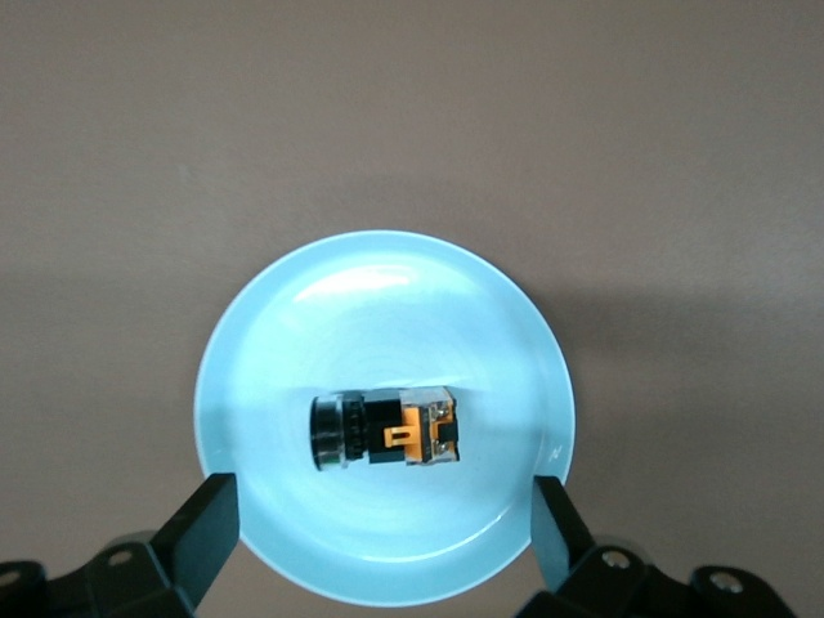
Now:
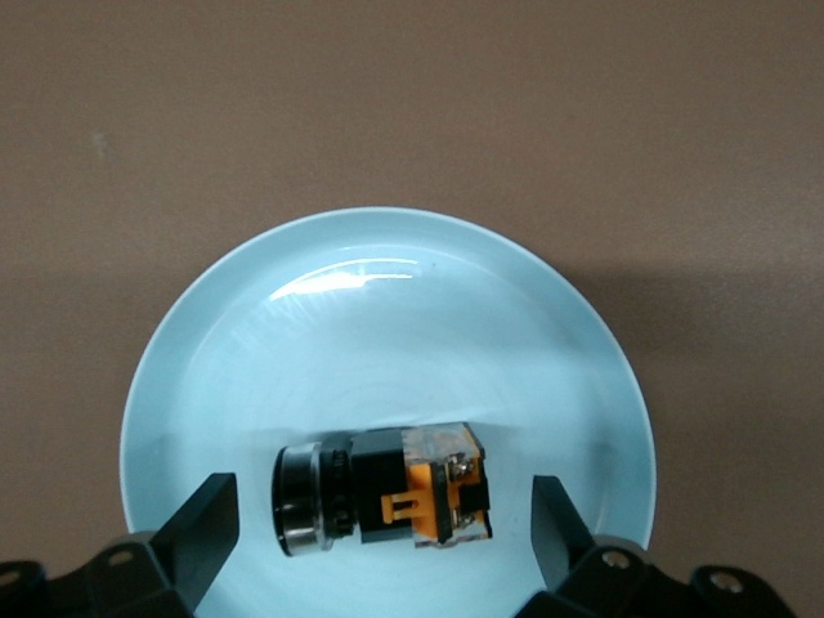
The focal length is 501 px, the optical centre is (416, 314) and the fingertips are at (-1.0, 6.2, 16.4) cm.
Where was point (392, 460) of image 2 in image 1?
[393, 405]
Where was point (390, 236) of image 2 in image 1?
[396, 251]
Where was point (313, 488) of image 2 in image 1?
[338, 423]
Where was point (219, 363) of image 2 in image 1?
[267, 338]
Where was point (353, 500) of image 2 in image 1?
[365, 432]
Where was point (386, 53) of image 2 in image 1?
[397, 117]
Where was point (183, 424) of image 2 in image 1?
[239, 383]
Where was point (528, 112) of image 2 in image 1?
[497, 165]
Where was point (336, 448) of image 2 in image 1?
[352, 399]
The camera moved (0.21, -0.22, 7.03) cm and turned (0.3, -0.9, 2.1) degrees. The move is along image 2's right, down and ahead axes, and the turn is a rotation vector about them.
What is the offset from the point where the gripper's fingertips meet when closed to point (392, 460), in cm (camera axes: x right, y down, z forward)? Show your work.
Match in image 1: (393, 405)
Lens distortion: small
Without the rotation = (393, 405) rotated by (-0.3, 0.9, -2.1) degrees = (404, 408)
Shift in y = 408 − 460 = -52 px
Pixels from centre = 408 − 314 = 94 px
Depth = (focal length × move down − pixels from centre × move ahead) / shift = (501 × (-0.22) − 94 × 7.03) / (-52) = (-110.22 − 660.82) / (-52) = -771.04 / (-52) = 14.8 cm
Right of the camera = (x − centre x) × depth / focal length = (392 − 416) × 14.8 / 501 = -0.7 cm
Down from the camera = (y − centre y) × depth / focal length = (460 − 314) × 14.8 / 501 = 4.3 cm
From the fingertips = (right, down, depth) − fingertips = (-0.7, 4.3, 14.8) − (-1.0, 6.2, 16.4) = (0.3, -1.9, -1.6) cm
Between the fingers? no
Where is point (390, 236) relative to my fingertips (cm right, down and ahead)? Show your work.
Match in image 1: (396, 251)
Lens distortion: small
Without the rotation = (396, 251) rotated by (-0.3, 0.9, -2.1) degrees = (402, 254)
Shift in y = 254 − 236 = 18 px
Pixels from centre = 254 − 314 = -60 px
Depth = (focal length × move down − pixels from centre × move ahead) / shift = (501 × (-0.22) − (-60) × 7.03) / 18 = (-110.22 − (-421.8)) / 18 = 311.58 / 18 = 17.3 cm
Right of the camera = (x − centre x) × depth / focal length = (390 − 416) × 17.3 / 501 = -0.9 cm
Down from the camera = (y − centre y) × depth / focal length = (236 − 314) × 17.3 / 501 = -2.7 cm
From the fingertips = (right, down, depth) − fingertips = (-0.9, -2.7, 17.3) − (-1.0, 6.2, 16.4) = (0.1, -8.9, 0.9) cm
Between the fingers? no
